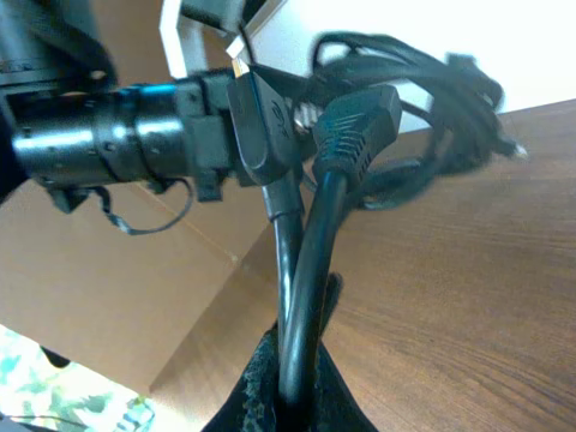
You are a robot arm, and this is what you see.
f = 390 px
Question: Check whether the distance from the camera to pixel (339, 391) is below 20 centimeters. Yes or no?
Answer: yes

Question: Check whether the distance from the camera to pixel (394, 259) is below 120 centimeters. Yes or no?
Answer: yes

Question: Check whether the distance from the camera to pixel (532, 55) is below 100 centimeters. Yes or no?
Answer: yes

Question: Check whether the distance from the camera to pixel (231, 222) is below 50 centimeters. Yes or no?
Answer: no

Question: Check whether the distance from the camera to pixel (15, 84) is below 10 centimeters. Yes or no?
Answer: no

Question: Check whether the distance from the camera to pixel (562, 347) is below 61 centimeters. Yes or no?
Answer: yes

